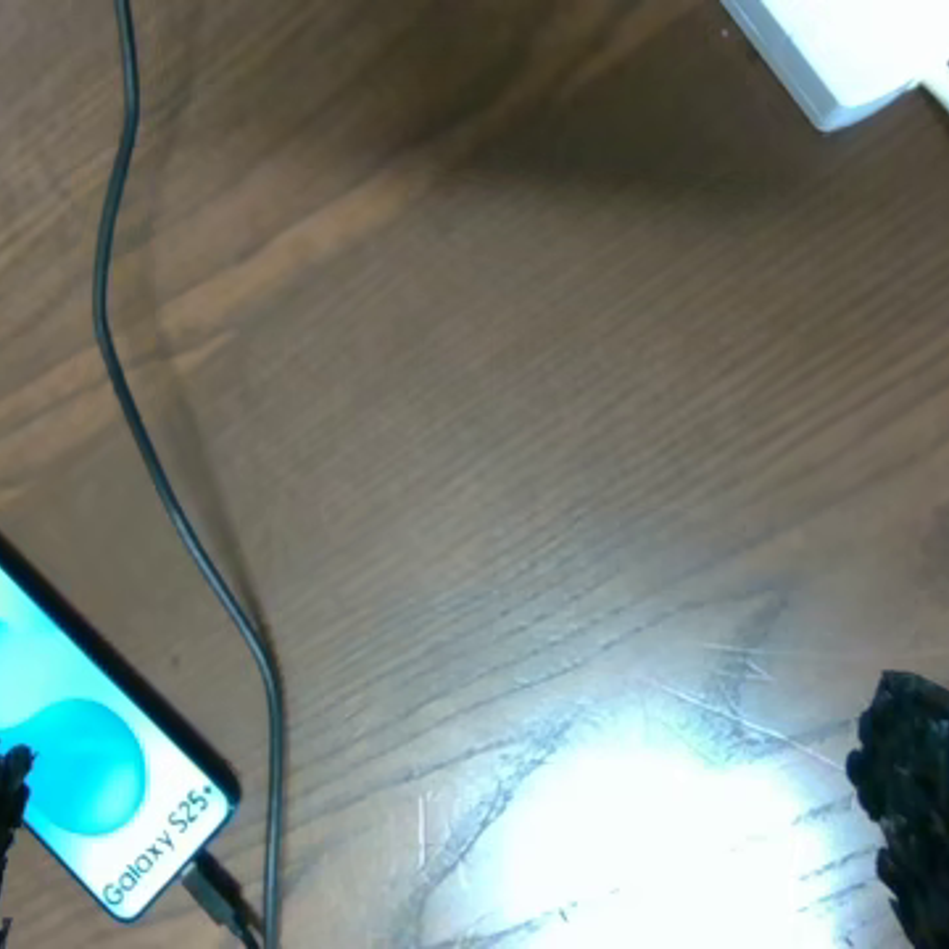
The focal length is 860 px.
Operator: how far from the white adapter at 850,51 are the gripper tips right now
No need to be exact.
Robot: 25 cm
